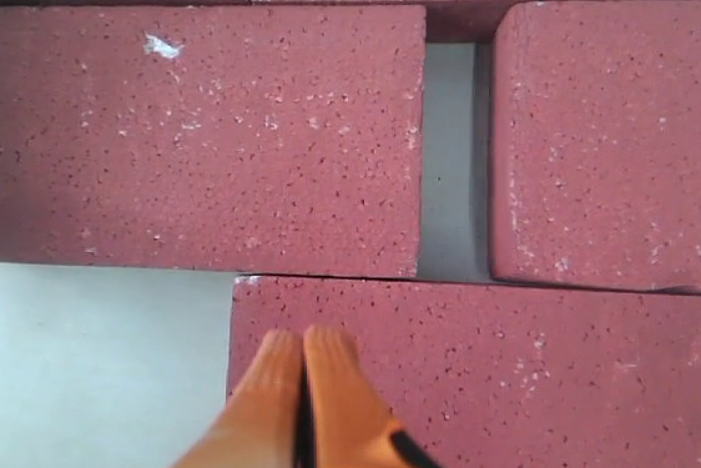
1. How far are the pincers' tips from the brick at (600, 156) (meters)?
About 0.182 m from the brick at (600, 156).
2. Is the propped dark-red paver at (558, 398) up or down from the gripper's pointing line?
In the tool frame, the vertical direction toward the propped dark-red paver at (558, 398) is down.
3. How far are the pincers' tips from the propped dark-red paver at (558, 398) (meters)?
About 0.161 m from the propped dark-red paver at (558, 398).
